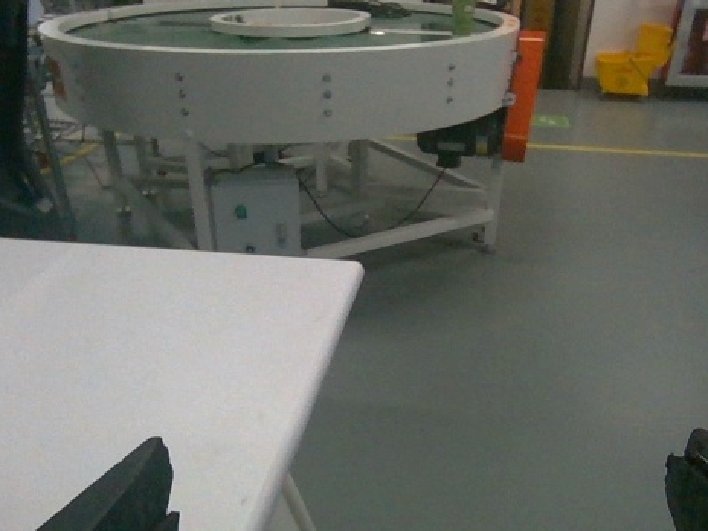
distance camera to the white table at (72, 368) ... 21.7 inches
depth at point (66, 263) ... 29.2 inches
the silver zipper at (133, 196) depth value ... silver zipper not found
